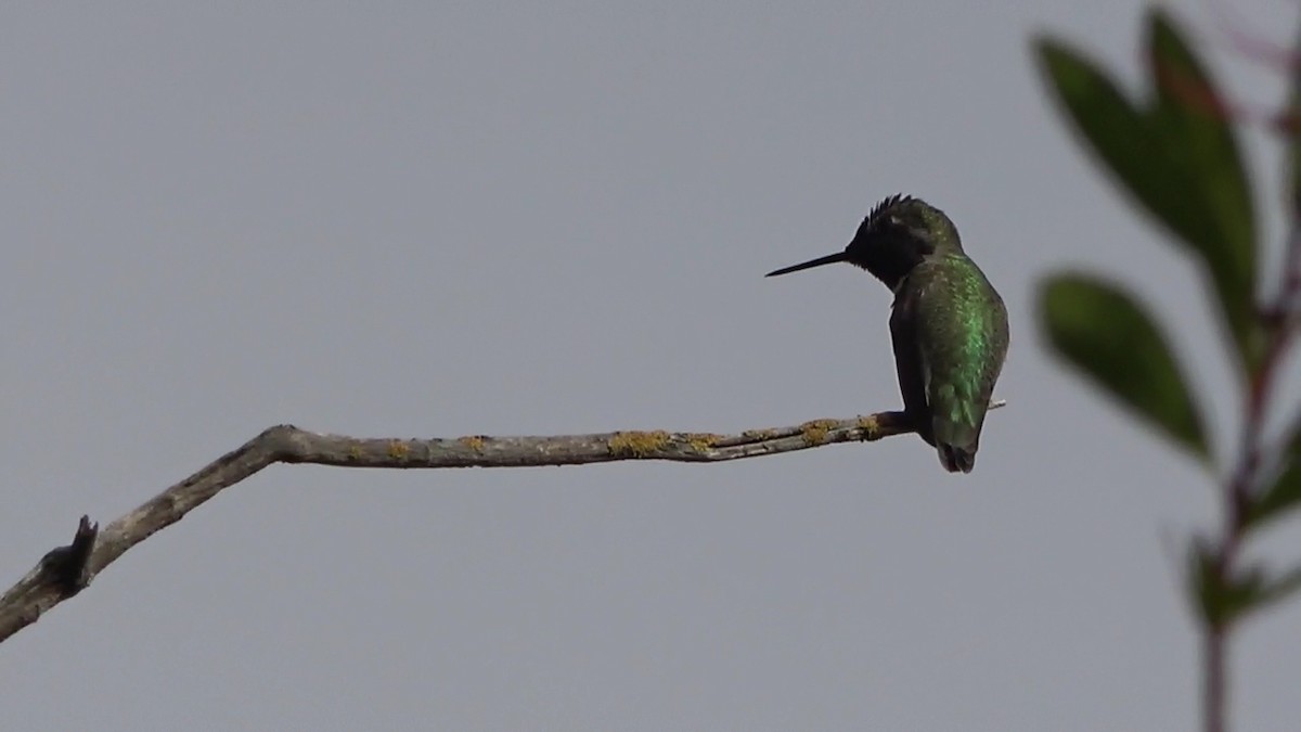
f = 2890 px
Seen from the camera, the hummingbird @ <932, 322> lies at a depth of 633 mm.
